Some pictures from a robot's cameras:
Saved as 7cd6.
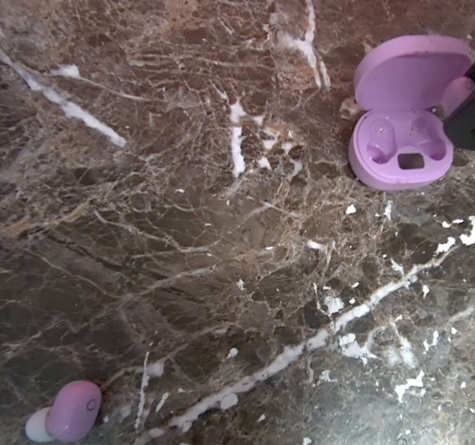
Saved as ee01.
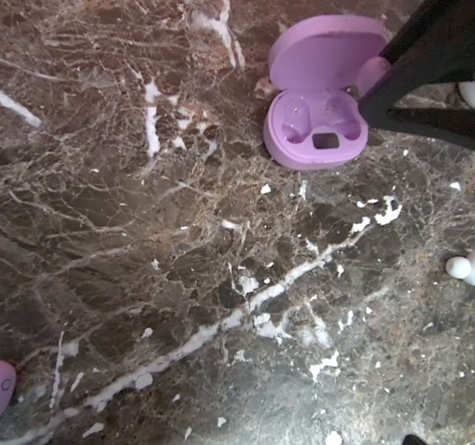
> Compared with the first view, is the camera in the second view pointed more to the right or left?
Right
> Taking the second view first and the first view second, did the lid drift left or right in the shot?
Right
